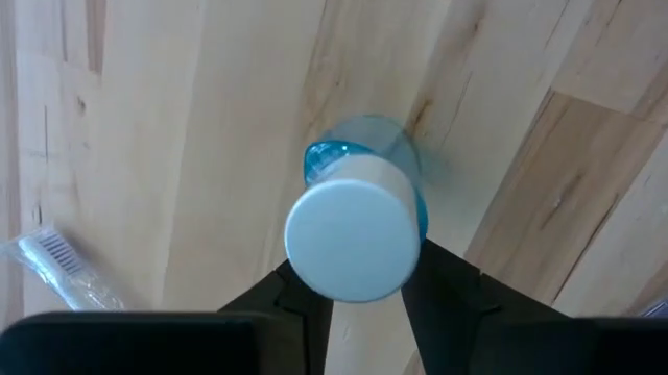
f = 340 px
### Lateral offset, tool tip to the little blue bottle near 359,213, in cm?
left by 0.6 cm

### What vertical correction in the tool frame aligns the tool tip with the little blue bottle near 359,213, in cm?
up by 3.2 cm

